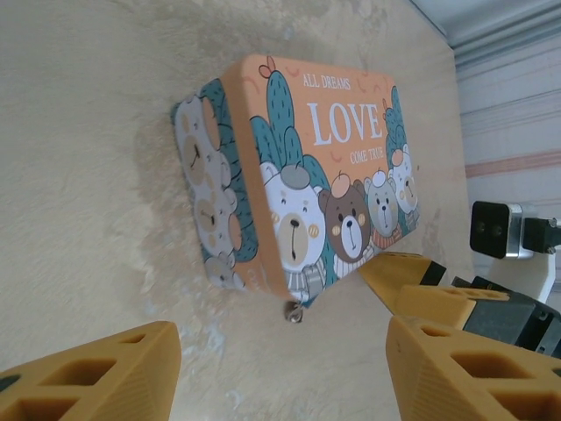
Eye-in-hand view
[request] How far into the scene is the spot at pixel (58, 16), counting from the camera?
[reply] That's 17.3 centimeters.
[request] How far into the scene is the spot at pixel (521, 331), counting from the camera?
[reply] That's 19.7 centimeters.
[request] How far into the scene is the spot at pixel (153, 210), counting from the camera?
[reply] That's 20.1 centimeters.
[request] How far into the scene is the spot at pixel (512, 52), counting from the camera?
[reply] That's 64.4 centimeters.
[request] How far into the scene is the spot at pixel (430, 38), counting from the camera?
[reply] That's 56.7 centimeters.
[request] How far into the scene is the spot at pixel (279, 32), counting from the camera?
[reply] That's 29.5 centimeters.
